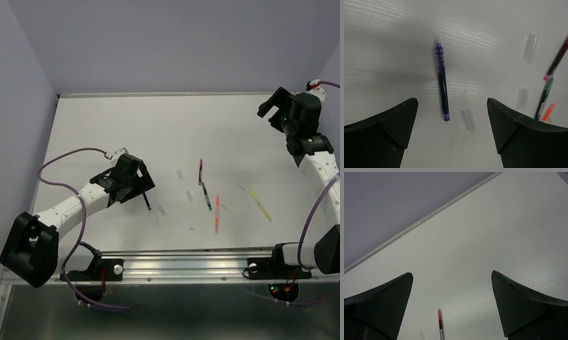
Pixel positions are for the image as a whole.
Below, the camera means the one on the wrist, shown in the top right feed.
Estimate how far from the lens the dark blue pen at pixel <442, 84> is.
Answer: approx. 18.5 cm
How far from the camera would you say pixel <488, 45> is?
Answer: approx. 19.6 cm
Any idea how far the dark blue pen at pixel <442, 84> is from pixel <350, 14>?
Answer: approx. 11.8 cm
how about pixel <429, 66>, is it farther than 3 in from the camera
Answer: yes
